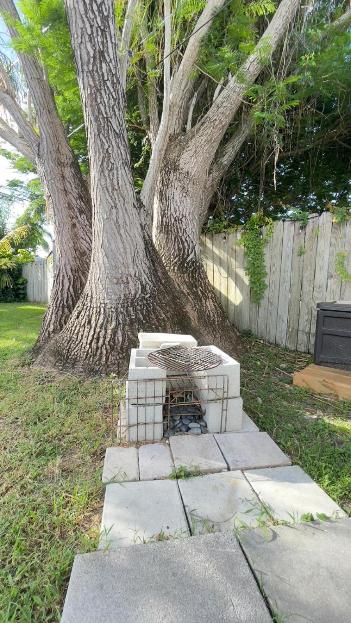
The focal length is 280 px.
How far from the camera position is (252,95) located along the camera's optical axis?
3.44 meters

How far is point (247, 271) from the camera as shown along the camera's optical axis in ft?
13.2

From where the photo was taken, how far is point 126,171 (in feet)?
9.62

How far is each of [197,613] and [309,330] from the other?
10.6ft

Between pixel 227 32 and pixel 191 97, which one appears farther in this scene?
pixel 191 97

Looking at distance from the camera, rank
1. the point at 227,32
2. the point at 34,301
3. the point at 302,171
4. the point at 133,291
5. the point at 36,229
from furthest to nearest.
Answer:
the point at 36,229
the point at 34,301
the point at 302,171
the point at 227,32
the point at 133,291

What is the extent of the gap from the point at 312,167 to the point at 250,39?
303 centimetres

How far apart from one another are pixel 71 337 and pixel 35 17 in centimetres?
316

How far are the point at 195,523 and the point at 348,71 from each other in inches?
195

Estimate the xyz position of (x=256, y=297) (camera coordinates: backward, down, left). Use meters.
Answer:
(-4.01, -0.21, -1.18)

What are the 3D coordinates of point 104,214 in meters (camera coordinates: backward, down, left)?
(-2.86, -1.00, 0.73)

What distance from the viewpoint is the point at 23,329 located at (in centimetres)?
531

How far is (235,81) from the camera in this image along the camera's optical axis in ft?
11.3

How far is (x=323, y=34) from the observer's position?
11.6 feet

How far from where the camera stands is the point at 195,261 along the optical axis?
3.85 meters

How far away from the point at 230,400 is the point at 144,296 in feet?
5.07

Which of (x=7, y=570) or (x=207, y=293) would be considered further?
(x=207, y=293)

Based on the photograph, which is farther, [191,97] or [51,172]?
[191,97]

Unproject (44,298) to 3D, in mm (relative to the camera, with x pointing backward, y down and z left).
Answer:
(-10531, -496, 4982)

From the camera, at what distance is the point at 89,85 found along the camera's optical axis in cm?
269

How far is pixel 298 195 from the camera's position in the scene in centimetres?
627

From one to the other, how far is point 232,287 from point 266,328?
0.84 m

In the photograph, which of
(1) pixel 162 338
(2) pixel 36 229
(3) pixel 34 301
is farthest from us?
(2) pixel 36 229
